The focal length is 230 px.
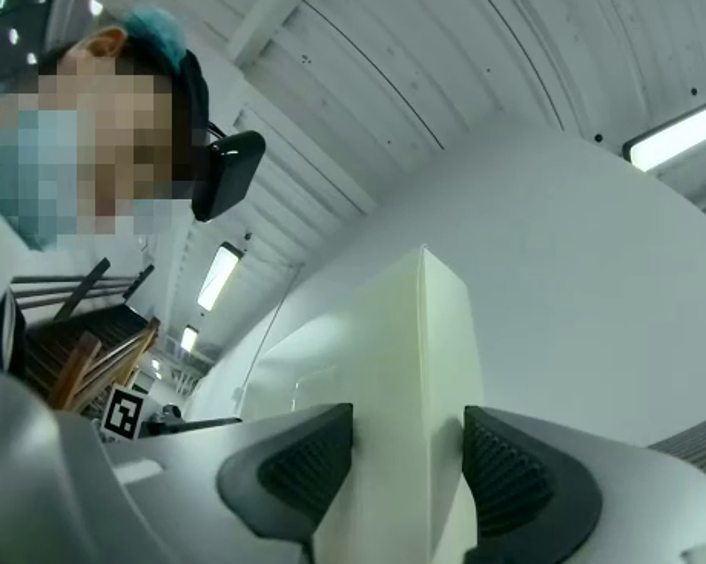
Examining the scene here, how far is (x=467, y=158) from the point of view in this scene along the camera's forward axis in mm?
887

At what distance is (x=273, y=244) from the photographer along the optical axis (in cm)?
218.2

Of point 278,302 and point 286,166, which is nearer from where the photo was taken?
point 286,166

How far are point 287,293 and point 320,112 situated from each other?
4.306 feet

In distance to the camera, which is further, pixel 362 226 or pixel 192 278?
pixel 192 278

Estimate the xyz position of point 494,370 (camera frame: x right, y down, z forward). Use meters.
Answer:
(0.221, 0.142, 0.306)

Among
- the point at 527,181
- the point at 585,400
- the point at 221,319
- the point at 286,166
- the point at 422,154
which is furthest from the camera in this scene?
the point at 221,319

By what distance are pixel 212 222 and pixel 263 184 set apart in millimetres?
764

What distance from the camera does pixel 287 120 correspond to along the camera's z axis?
47.99 inches

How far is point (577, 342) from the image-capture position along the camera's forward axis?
0.719 feet

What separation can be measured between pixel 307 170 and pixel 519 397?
178.4 centimetres

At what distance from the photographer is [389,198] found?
1383mm

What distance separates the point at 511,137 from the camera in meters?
0.708

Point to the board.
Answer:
(410, 367)

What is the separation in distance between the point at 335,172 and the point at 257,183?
0.775 meters

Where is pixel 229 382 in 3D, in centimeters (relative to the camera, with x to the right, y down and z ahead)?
(-109.3, 83.7, 187.0)

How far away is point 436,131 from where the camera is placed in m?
1.230

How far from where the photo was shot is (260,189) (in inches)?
71.52
